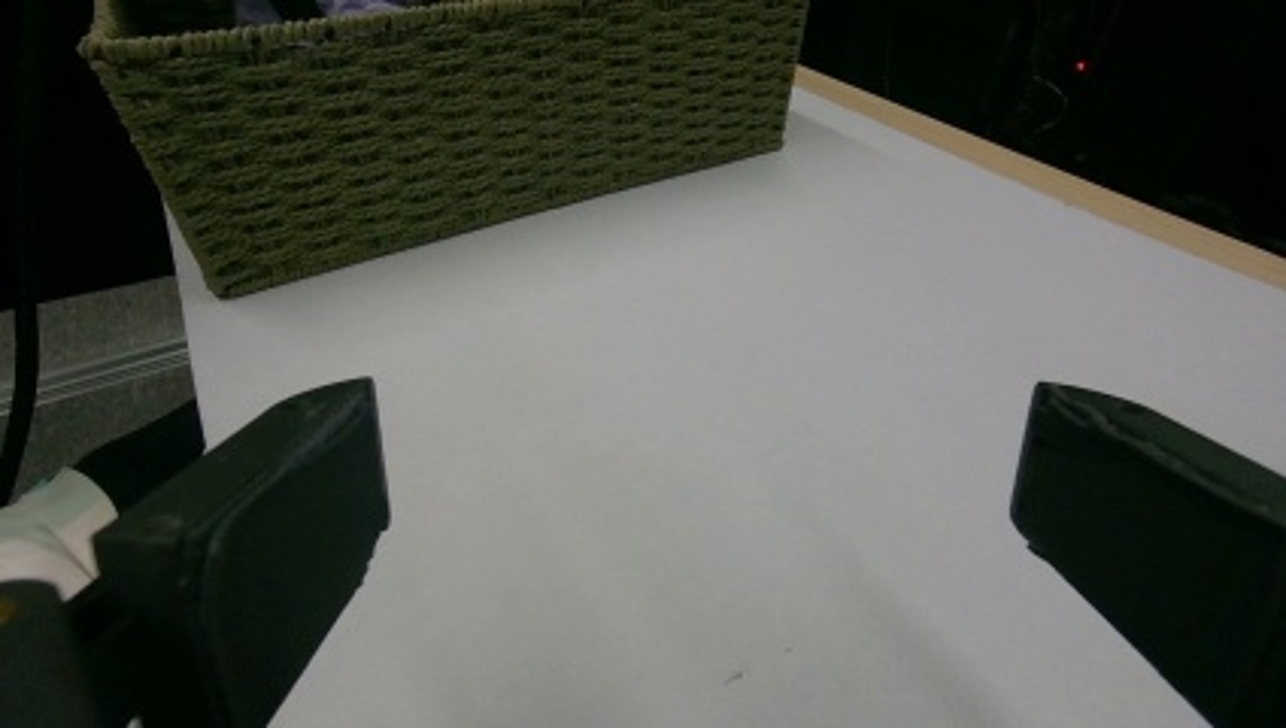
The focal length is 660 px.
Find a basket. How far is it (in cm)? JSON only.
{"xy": [456, 122], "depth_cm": 34.5}
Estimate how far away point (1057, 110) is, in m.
1.692
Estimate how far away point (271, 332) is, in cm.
31.5
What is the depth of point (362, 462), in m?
0.081
